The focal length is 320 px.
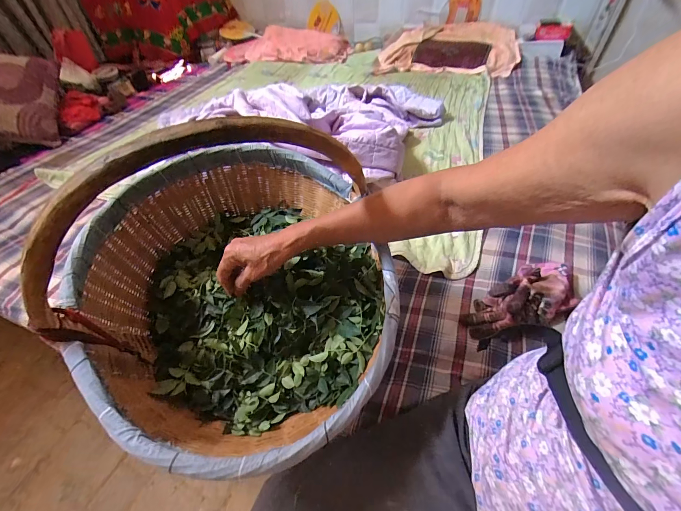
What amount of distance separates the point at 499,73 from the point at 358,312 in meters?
1.402

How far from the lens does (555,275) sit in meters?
0.592

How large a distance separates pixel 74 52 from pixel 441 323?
1.906 m

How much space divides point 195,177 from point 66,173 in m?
0.659

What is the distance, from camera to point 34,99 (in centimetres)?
108.9

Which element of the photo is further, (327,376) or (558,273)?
(558,273)

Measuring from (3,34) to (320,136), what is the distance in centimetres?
207.6

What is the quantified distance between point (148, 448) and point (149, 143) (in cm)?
28.3

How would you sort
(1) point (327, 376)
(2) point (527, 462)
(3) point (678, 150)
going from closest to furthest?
(3) point (678, 150) → (2) point (527, 462) → (1) point (327, 376)

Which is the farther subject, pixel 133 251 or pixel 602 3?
pixel 602 3

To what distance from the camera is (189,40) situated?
5.228 feet

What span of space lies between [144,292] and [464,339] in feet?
1.819

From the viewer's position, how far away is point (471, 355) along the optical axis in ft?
1.751

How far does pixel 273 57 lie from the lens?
5.456ft

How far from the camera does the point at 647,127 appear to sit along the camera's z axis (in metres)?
0.182

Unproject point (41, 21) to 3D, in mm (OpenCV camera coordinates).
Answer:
(-1466, -1146, 1474)

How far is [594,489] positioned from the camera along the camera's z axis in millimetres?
258

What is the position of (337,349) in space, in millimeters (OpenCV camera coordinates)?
(-6, 135, 458)

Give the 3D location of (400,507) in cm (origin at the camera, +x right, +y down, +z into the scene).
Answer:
(6.8, 29.0, 37.2)

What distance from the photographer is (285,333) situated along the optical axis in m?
0.474

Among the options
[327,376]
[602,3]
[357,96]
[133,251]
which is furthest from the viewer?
[602,3]

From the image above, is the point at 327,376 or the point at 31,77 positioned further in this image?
the point at 31,77

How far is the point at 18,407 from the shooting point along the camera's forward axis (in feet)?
3.495
